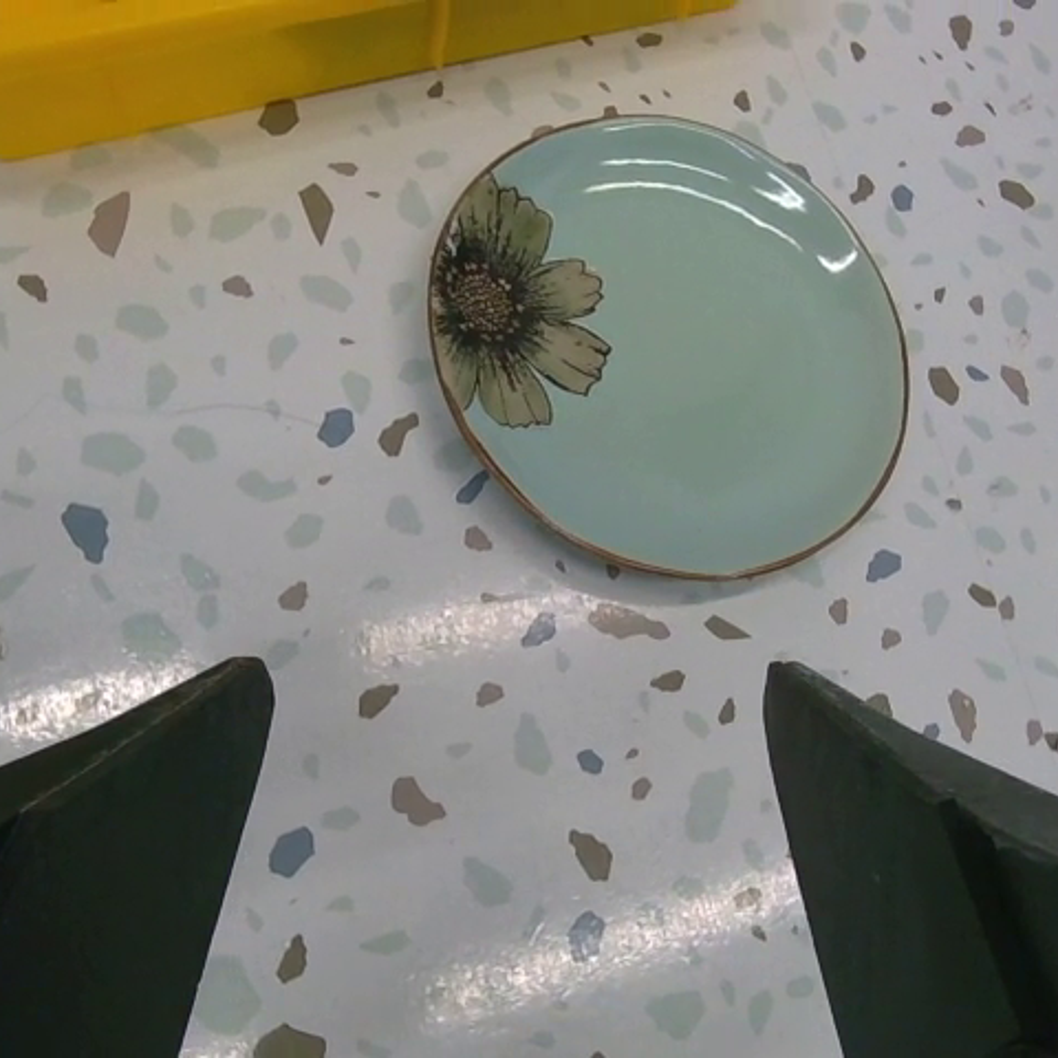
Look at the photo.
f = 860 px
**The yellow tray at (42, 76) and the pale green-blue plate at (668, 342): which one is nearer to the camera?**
The yellow tray.

